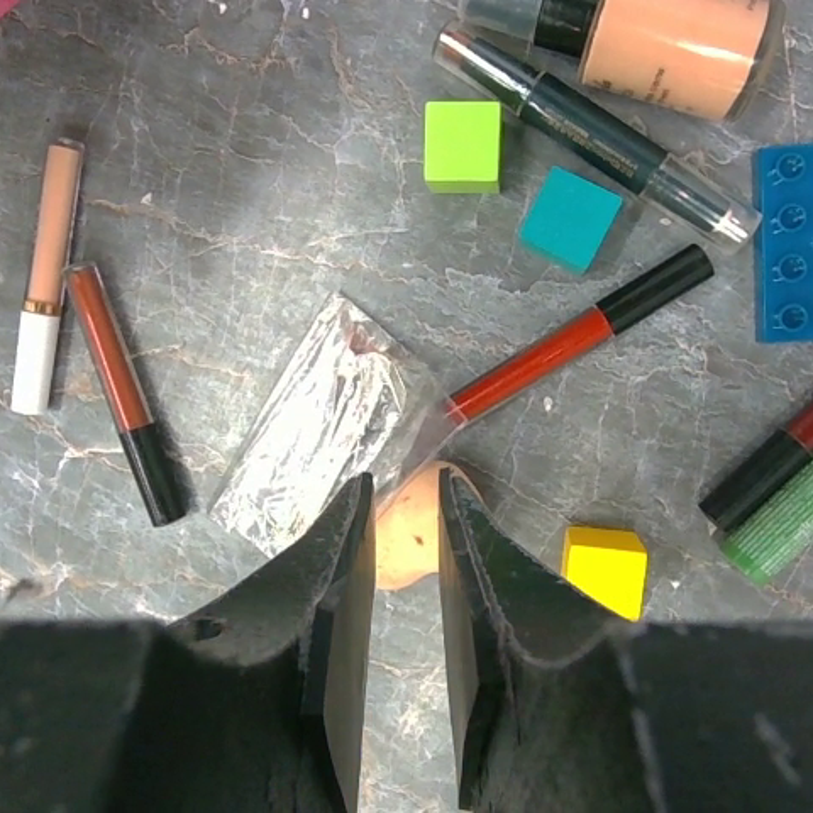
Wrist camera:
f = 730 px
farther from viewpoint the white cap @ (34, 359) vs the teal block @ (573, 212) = The white cap.
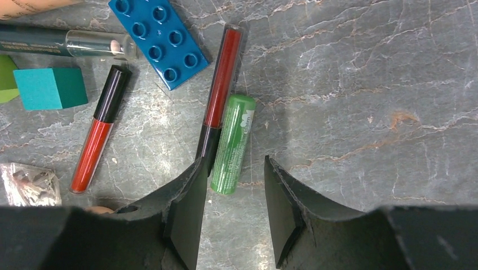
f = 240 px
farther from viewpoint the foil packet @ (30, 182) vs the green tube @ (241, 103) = The foil packet.
